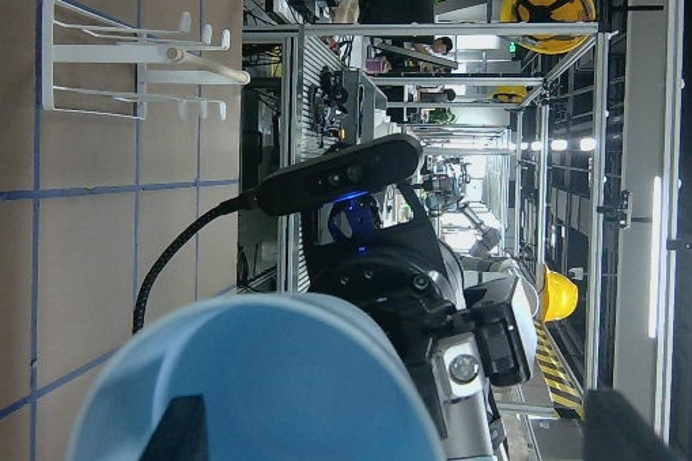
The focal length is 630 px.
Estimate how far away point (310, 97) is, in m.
2.146
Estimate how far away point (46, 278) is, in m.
0.763
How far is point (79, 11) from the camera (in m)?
0.800
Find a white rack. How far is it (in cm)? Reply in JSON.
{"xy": [171, 56], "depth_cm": 72.3}
